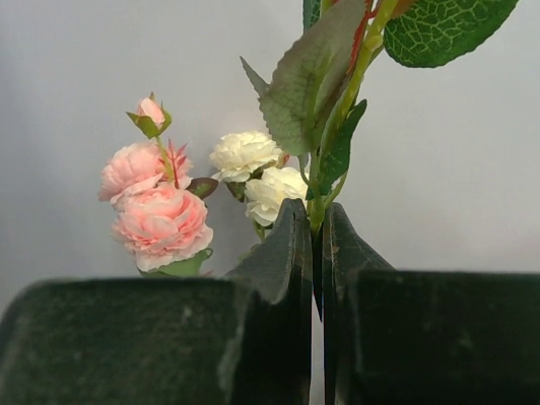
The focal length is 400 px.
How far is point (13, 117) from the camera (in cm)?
42.7
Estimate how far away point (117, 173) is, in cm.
33.1
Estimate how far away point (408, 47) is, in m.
0.100
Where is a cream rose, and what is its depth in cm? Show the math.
Location: (241, 153)
Opposite edges: (242, 132), (249, 174)
Span in the image = √((249 − 242)² + (174 − 132)²) = 43 px
Real span ≈ 4.4 cm
Distance = focal length × real span / span in the image = 400 × 4.4 / 43 = 40.9 cm
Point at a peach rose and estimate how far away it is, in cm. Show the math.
Location: (159, 226)
Opposite edges: (118, 240), (206, 210)
Span in the image = √((206 − 118)² + (240 − 210)²) = 93 px
Real span ≈ 6.9 cm
Distance = focal length × real span / span in the image = 400 × 6.9 / 93 = 29.7 cm
